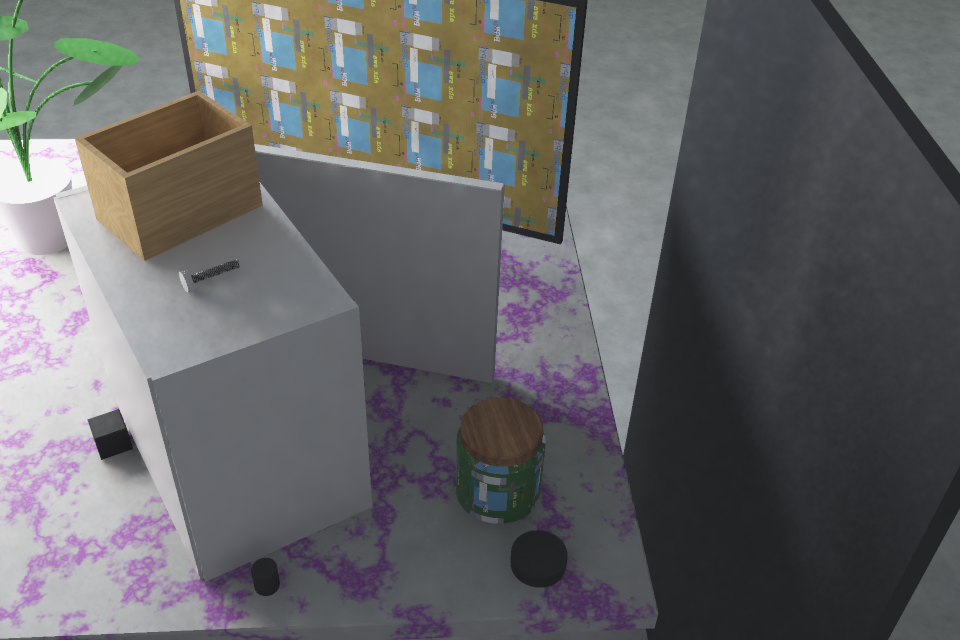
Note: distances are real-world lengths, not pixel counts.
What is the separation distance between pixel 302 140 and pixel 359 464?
0.486 m

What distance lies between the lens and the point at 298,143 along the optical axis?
1.287 m

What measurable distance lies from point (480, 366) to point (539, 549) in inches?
9.80

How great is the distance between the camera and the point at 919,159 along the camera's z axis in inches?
34.29

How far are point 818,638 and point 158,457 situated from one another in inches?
28.61

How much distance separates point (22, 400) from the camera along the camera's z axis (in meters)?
1.129

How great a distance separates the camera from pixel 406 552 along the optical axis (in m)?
0.992

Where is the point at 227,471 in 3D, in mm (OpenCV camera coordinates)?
(-221, 132, 887)

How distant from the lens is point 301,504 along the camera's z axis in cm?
96.9

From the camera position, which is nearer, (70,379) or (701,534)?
(70,379)

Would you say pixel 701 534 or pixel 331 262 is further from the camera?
pixel 701 534

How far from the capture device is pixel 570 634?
1941 millimetres

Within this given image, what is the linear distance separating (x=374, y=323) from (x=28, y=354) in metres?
0.410

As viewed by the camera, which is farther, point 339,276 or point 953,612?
point 953,612

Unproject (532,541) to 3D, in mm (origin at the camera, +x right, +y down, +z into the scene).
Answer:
(51, 215, 985)

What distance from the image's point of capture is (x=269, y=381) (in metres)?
0.850

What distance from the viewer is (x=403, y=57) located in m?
1.152
